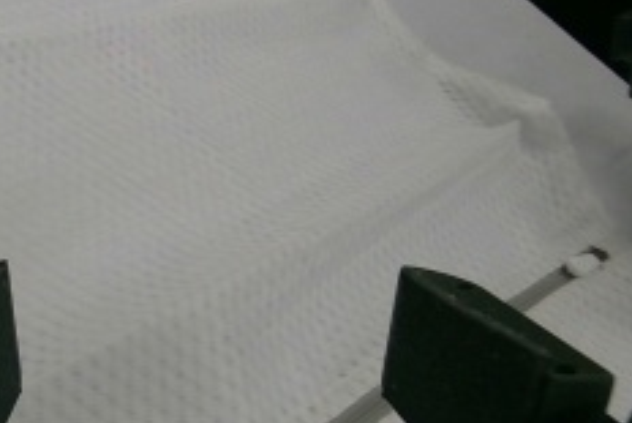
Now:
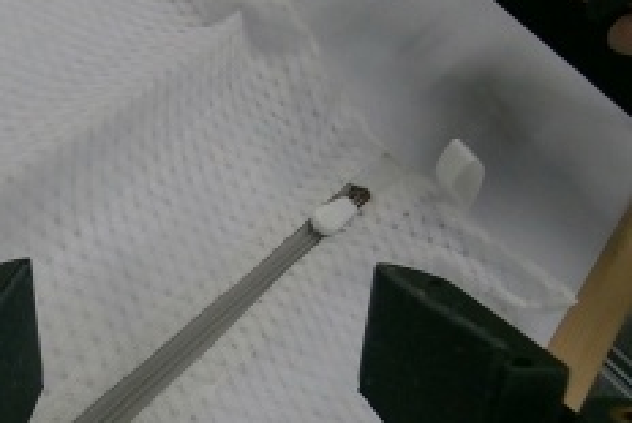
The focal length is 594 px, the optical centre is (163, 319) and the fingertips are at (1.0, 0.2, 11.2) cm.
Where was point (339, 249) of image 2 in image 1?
[587, 288]
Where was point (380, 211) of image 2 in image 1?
[616, 268]
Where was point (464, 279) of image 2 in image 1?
out of view
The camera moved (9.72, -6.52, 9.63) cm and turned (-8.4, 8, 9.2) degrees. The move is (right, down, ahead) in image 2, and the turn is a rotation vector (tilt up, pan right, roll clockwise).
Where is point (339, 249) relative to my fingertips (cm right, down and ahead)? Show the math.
Match in image 1: (587, 288)
Lens distortion: small
Without the rotation = (587, 288) rotated by (8.4, -8, -9.2) degrees = (465, 148)
Shift in x = 465 − 339 = 126 px
Pixels from centre = 465 − 163 = 302 px
Depth = (focal length × move right − pixels from centre × move ahead) / shift = (594 × 9.72 − 302 × 9.63) / 126 = (5773.68 − 2908.26) / 126 = 2865.42 / 126 = 22.7 cm
Right of the camera = (x − centre x) × depth / focal length = (339 − 163) × 22.7 / 594 = 6.7 cm
Down from the camera = (y − centre y) × depth / focal length = (249 − 319) × 22.7 / 594 = -2.7 cm
From the fingertips = (right, down, depth) − fingertips = (6.7, -2.7, 22.7) − (1.0, 0.2, 11.2) = (5.7, -2.9, 11.5) cm
Between the fingers? no
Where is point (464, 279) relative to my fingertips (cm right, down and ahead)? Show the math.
Match in image 1: out of view, so can't triangulate
Depth by eye ≈ 22.1 cm
Right of the camera = (x − centre x) × depth / focal length = (464 − 163) × 22.1 / 594 = 11.2 cm
Down from the camera = (y − centre y) × depth / focal length = (279 − 319) × 22.1 / 594 = -1.5 cm
From the fingertips = (right, down, depth) − fingertips = (11.2, -1.5, 22.1) − (1.0, 0.2, 11.2) = (10.2, -1.7, 10.9) cm
Between the fingers? no
